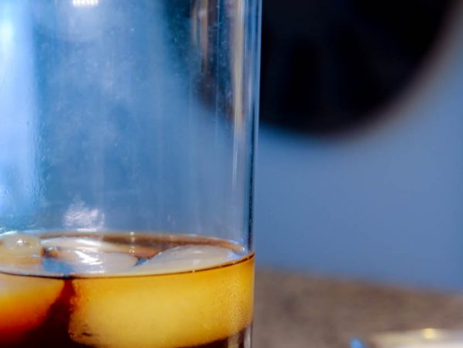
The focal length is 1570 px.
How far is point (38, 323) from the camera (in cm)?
34.8
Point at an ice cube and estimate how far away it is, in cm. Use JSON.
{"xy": [161, 308], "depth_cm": 35.3}
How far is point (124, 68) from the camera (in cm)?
35.9
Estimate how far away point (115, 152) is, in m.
0.366
